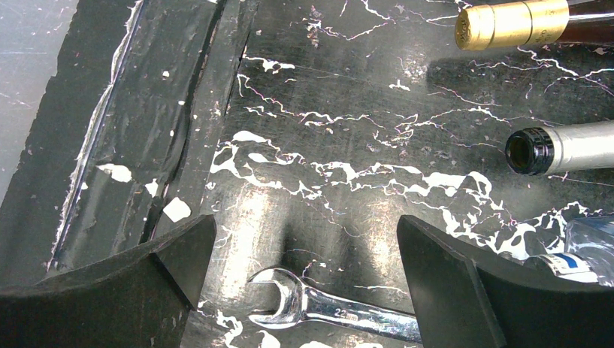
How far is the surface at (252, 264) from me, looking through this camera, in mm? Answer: roughly 246 mm
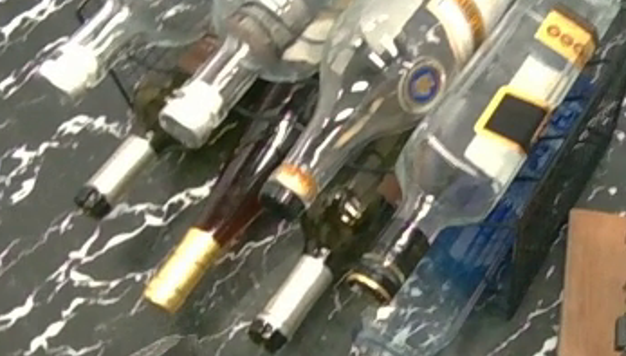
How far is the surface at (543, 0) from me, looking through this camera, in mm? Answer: roughly 527 mm
